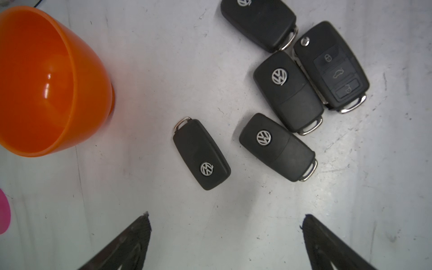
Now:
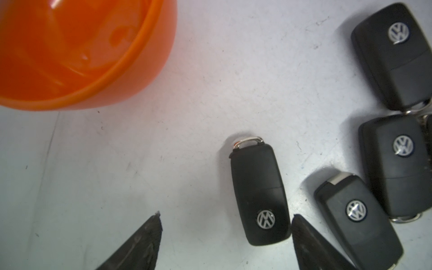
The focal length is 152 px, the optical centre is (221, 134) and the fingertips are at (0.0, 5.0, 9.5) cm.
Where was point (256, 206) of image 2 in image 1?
[197, 162]
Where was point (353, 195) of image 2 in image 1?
[258, 128]
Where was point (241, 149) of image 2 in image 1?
[179, 129]
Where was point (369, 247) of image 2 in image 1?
[284, 160]
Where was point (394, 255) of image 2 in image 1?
[308, 159]
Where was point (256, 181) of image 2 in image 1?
[192, 146]
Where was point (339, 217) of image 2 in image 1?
[254, 147]
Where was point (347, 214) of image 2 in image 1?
[258, 143]
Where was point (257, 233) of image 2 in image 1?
[205, 180]
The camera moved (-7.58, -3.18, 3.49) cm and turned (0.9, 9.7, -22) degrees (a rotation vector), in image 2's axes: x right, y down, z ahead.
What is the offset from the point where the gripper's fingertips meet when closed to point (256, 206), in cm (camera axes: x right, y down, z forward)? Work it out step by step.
Match in image 1: (197, 162)
Lens distortion: small
Without the rotation = (197, 162) rotated by (-0.9, -9.7, 22) degrees = (160, 149)
Shift in x = 160 - 256 = -96 px
Pixels from centre = 160 - 221 = -61 px
Depth = (focal length * move right - pixels from centre * move ahead) / shift = (152 * (-7.58) - (-61) * 3.49) / (-96) = (-1152.16 - (-212.89)) / (-96) = -939.27 / (-96) = 9.8 cm
Right of the camera ≈ 2.2 cm
Down from the camera ≈ 4.3 cm
From the fingertips = (right, down, depth) - fingertips = (2.2, 4.3, 9.8) - (0.0, 5.0, 9.5) = (2.2, -0.7, 0.3) cm
Between the fingers? maybe
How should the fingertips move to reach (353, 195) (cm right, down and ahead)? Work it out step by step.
Match in image 1: (258, 128)
Lens distortion: small
Without the rotation = (258, 128) rotated by (-0.9, -9.7, 22) degrees = (231, 140)
Shift in x = 231 - 353 = -122 px
Pixels from centre = 231 - 221 = 10 px
Depth = (focal length * move right - pixels from centre * move ahead) / shift = (152 * (-7.58) - 10 * 3.49) / (-122) = (-1152.16 - 34.9) / (-122) = -1187.06 / (-122) = 9.7 cm
Right of the camera ≈ 8.4 cm
Down from the camera ≈ 3.7 cm
From the fingertips = (right, down, depth) - fingertips = (8.4, 3.7, 9.7) - (0.0, 5.0, 9.5) = (8.4, -1.3, 0.2) cm
Between the fingers? no
